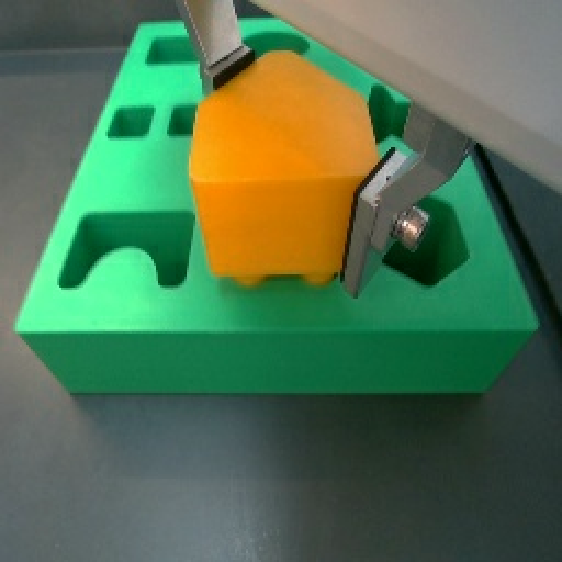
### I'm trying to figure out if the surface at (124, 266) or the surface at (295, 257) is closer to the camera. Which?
The surface at (295, 257).

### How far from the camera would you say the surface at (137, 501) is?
6.3 inches.

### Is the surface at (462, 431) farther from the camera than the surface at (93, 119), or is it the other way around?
The surface at (93, 119).

